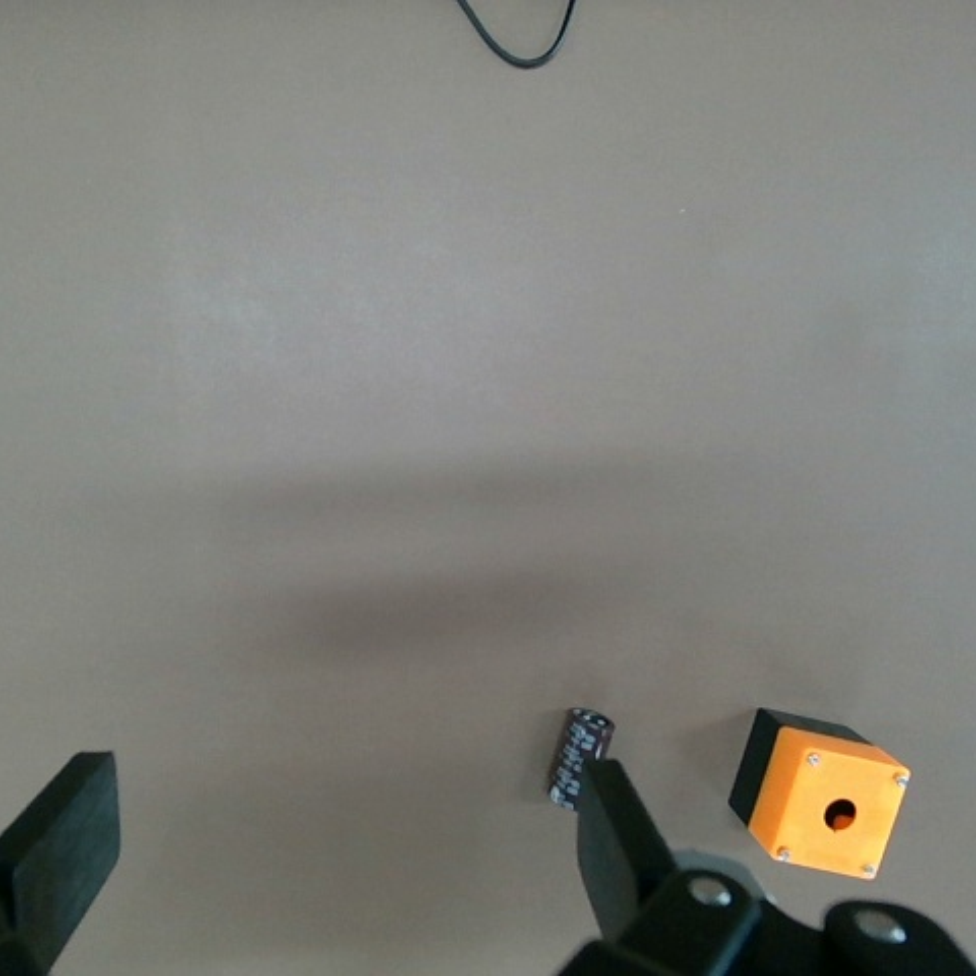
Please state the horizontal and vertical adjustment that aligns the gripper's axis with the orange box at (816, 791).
right by 0.272 m, down by 0.168 m
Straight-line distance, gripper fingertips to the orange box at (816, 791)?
0.445 m
